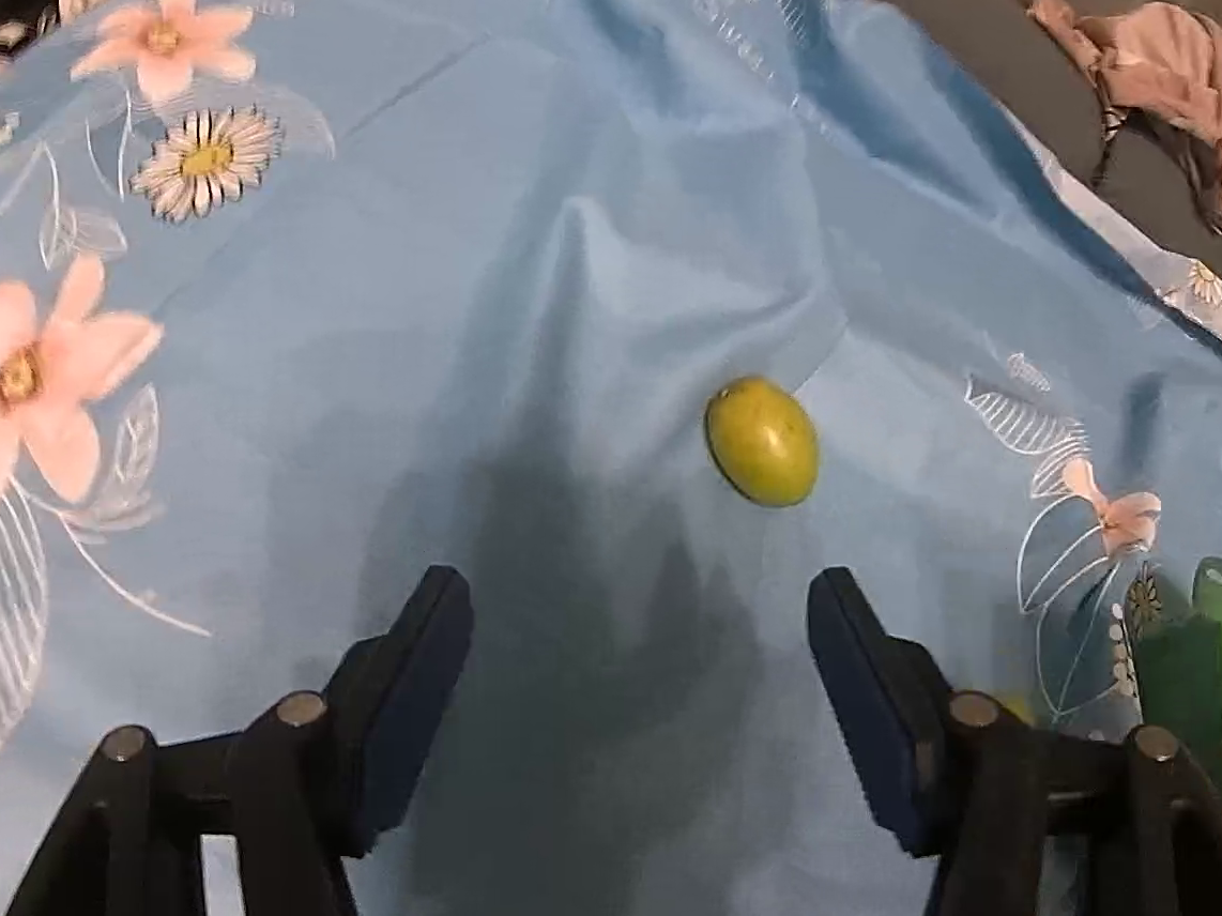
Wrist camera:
1. I'm curious how wide the yellow fruit at (763, 440) is. (Unit: cm)
4.6 cm
2. From the camera, how far is the cloth at (347, 265) (cm)?
20.7 cm
